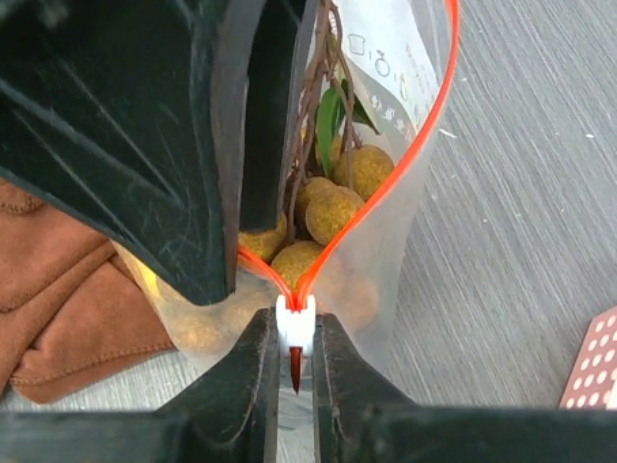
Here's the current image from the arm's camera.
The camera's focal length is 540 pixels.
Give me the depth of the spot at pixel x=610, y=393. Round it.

It's 28 cm away.

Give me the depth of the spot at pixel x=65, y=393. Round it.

It's 34 cm away.

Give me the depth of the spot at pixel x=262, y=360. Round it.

It's 10 cm away.

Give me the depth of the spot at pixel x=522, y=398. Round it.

It's 36 cm away.

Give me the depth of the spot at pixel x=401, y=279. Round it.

It's 39 cm away.

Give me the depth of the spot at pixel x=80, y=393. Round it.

It's 35 cm away.

